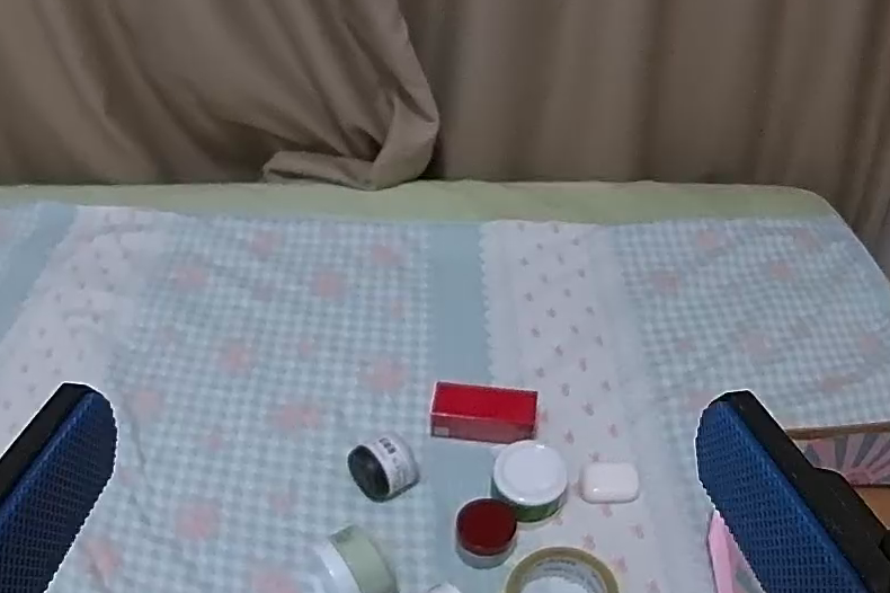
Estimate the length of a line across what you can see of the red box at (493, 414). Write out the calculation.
Physical span ~ 10.3 cm
Opposite edges: (430, 408), (537, 419)
Apparent span = sqrt((537 - 430)**2 + (419 - 408)**2) = 108 px
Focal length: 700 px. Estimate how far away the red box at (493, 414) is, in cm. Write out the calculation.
Depth = focal length * physical span / apparent span = 700 * 10.3 / 108 = 66.8 cm
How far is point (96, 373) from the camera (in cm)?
71.7
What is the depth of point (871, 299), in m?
0.77
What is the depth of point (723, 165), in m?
1.11
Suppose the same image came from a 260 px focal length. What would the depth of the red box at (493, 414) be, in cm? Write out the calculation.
Depth = focal length * physical span / apparent span = 260 * 10.3 / 108 = 24.8 cm
